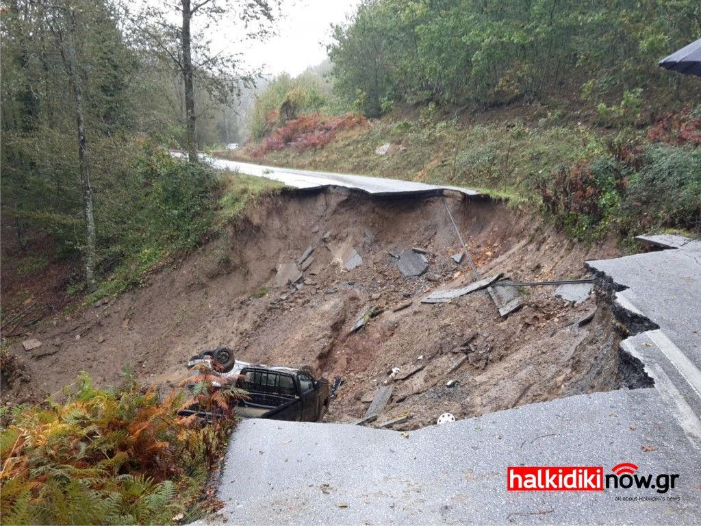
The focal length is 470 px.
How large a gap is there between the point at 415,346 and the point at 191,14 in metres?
13.4

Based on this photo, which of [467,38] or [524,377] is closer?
[524,377]

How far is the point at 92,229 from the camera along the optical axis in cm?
1553

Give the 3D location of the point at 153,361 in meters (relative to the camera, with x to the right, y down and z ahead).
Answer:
(-5.57, 2.79, 13.13)

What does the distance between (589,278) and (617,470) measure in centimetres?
445

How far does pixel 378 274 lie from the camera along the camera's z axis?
13195mm

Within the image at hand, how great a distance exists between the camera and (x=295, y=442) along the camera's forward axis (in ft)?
15.9

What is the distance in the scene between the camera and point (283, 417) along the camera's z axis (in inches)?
285

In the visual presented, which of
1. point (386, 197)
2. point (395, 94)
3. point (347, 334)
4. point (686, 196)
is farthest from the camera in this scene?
point (395, 94)

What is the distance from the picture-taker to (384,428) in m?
6.10

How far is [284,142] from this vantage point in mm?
31859

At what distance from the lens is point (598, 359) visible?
17.6 feet

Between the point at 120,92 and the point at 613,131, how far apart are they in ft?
60.9

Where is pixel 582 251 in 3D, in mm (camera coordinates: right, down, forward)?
(4291, -221, 8602)

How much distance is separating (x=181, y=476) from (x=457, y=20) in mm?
20998

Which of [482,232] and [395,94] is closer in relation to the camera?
[482,232]

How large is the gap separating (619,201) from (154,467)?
8.86 metres

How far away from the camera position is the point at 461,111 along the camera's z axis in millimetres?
22500

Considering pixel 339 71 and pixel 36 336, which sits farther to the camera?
pixel 339 71

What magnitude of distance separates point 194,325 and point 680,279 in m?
12.0

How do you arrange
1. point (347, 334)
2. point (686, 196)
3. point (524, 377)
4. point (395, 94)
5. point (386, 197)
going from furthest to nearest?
point (395, 94) → point (386, 197) → point (347, 334) → point (686, 196) → point (524, 377)

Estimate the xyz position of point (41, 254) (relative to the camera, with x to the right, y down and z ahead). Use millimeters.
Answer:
(-12337, -342, 18594)

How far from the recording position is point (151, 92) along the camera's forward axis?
19.6m
